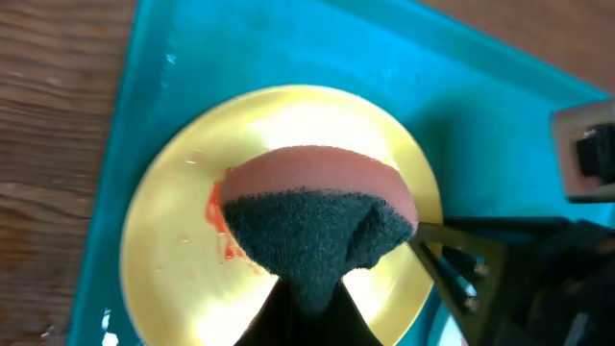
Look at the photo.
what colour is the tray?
the tray is blue.
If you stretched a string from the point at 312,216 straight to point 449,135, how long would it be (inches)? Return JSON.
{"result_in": 7.2}
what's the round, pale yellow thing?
a plate
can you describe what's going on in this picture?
a gripper is holding a soft-looking pink and dark green item above a pale yellow plate with a reddish mark on it. the plate sits in a blue tray, and there's a brown wood-look surface off to the left. part of the dark gripper hardware shows on the right.
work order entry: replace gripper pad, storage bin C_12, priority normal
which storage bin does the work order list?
bin C_12
